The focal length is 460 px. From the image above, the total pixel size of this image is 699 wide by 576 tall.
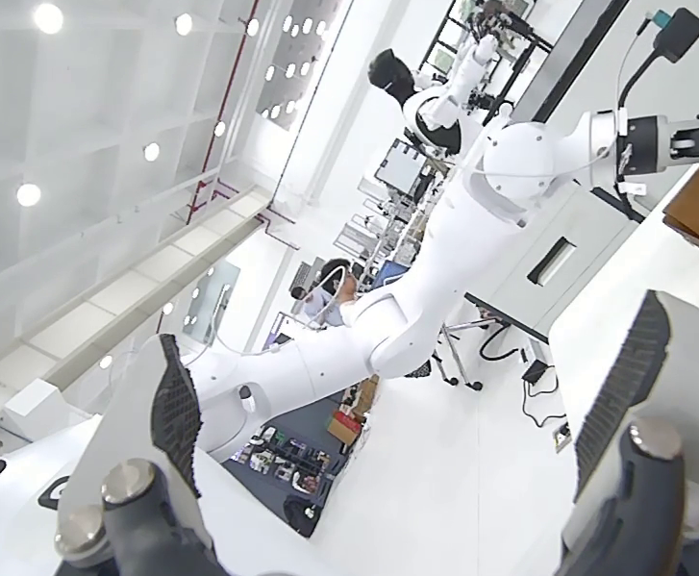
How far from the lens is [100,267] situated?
19.767 ft

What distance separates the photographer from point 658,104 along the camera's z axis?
79.0 cm

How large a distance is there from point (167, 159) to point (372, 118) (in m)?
2.575

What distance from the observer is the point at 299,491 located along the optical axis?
4.588 m

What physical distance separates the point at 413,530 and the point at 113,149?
484.6cm

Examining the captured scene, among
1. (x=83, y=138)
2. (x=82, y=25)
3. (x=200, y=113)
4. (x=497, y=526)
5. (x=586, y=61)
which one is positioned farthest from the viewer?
(x=200, y=113)

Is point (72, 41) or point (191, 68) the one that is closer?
point (72, 41)

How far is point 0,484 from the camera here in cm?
39.7

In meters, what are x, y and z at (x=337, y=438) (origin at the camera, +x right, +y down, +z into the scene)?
(-0.185, 1.577, 4.851)

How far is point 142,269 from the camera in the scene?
6.222 meters

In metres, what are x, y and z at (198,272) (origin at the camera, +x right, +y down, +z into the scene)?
(-2.016, -0.185, 6.432)

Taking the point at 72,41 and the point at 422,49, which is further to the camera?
the point at 422,49

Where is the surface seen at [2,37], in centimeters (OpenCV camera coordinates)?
(-254.6, -183.0, 369.3)

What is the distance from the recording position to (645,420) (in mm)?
71

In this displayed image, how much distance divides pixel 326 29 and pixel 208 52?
1464 millimetres

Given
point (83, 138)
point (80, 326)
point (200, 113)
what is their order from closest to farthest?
1. point (83, 138)
2. point (80, 326)
3. point (200, 113)

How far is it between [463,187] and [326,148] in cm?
607.8

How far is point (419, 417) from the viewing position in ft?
12.125

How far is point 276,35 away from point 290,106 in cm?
86.8

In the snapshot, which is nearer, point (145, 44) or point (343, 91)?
point (145, 44)

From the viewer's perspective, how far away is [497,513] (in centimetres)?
192.4

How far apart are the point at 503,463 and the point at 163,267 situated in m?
5.279

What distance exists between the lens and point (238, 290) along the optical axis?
6585 mm
